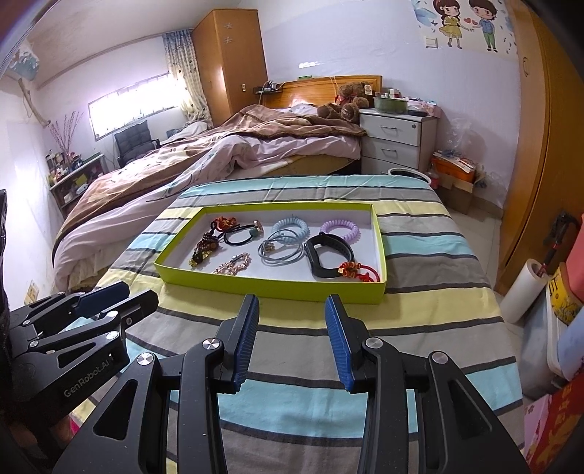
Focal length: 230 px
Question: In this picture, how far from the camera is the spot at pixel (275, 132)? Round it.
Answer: 106cm

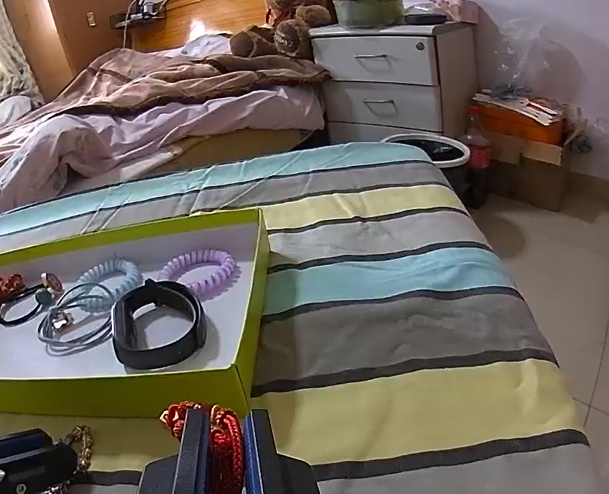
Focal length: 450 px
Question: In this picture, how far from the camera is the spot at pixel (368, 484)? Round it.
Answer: 16cm

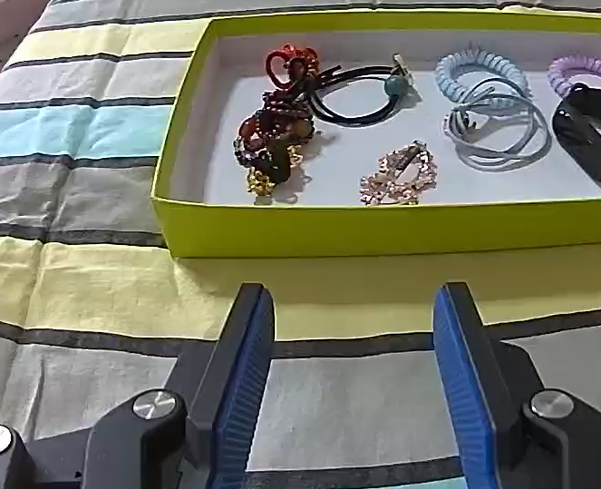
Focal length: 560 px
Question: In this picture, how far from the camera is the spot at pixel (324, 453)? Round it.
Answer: 18cm

